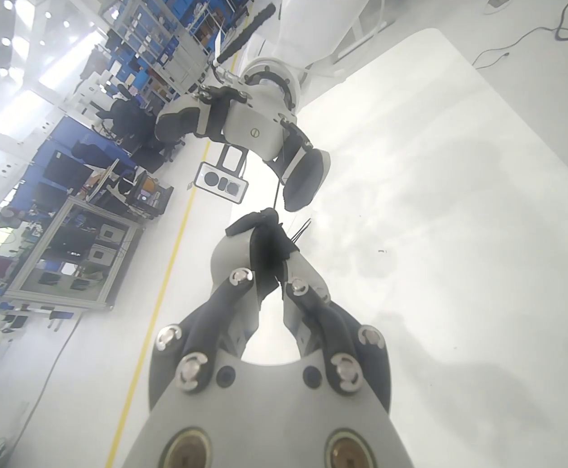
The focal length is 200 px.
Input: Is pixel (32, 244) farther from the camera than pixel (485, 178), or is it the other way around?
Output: pixel (32, 244)
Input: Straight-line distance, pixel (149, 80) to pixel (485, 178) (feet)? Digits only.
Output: 20.3
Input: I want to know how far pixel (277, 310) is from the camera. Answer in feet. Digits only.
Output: 1.3
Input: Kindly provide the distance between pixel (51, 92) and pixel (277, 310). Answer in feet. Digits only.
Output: 22.3
